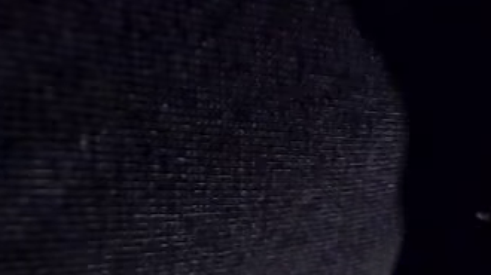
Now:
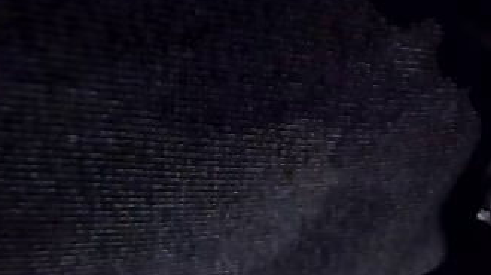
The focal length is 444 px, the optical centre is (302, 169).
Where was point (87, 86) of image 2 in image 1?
on the gripper
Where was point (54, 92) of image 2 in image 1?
on the gripper
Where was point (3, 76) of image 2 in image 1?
on the gripper
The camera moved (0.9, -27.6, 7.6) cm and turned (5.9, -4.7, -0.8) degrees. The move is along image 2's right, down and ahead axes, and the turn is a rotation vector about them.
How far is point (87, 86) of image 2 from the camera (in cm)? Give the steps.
Same point in image 1: it moves with the camera, so can't triangulate
Estimated depth ≈ 5.2 cm
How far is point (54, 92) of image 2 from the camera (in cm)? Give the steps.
Same point in image 1: it moves with the camera, so can't triangulate
Estimated depth ≈ 5.1 cm
